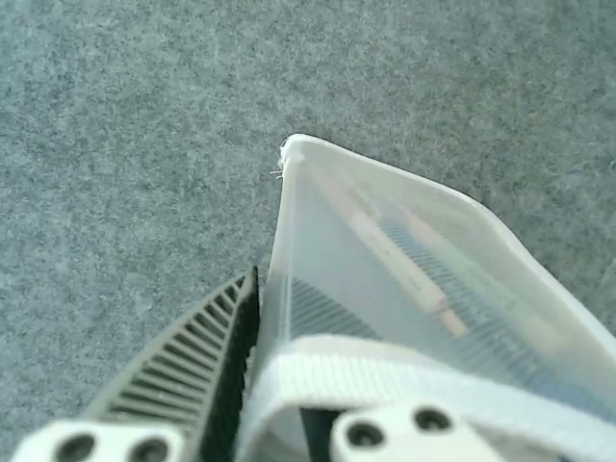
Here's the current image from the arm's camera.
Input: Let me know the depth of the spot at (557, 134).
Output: ~27.5 cm
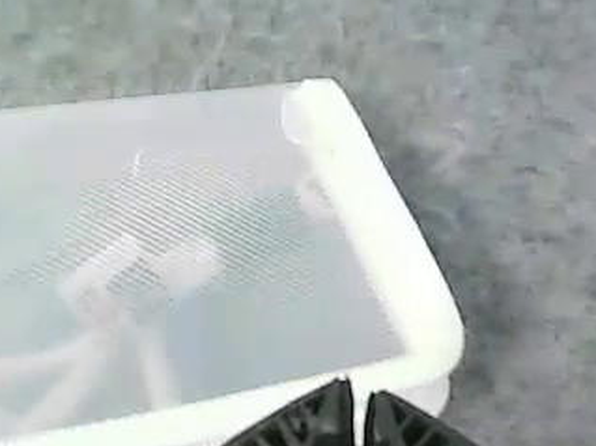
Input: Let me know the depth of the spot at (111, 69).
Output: ~34.0 cm
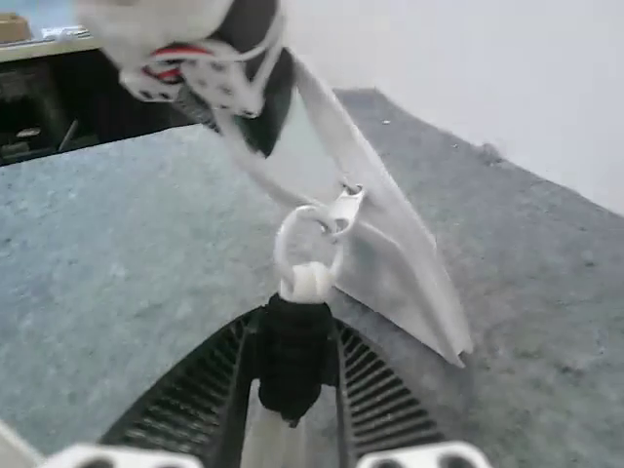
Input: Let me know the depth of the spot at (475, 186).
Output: ~46.2 cm
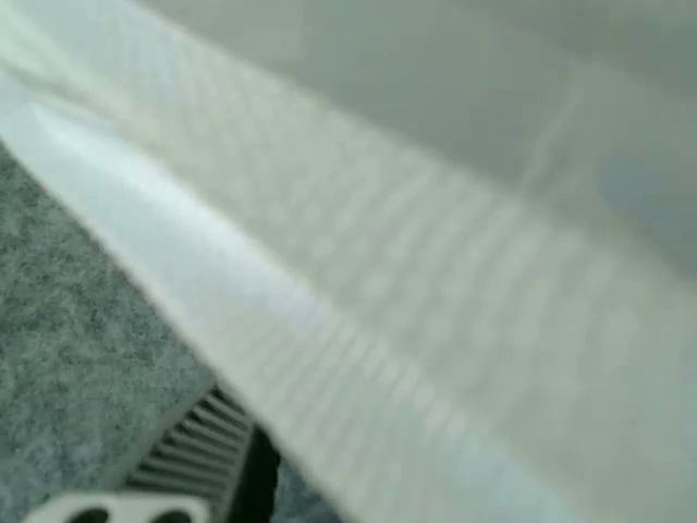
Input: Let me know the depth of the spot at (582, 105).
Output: ~16.1 cm
